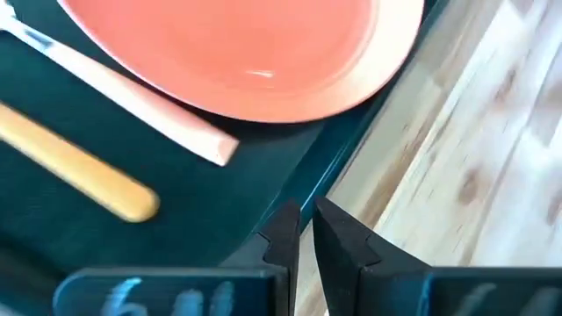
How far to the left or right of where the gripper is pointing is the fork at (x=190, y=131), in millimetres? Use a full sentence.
To line the gripper up with the fork at (x=190, y=131), it needs to move 67 millimetres to the left.

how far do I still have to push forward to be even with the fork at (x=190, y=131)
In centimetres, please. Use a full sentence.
Projected onto the approach axis, the distance from the fingertips to the fork at (x=190, y=131) comes to 7.3 centimetres.

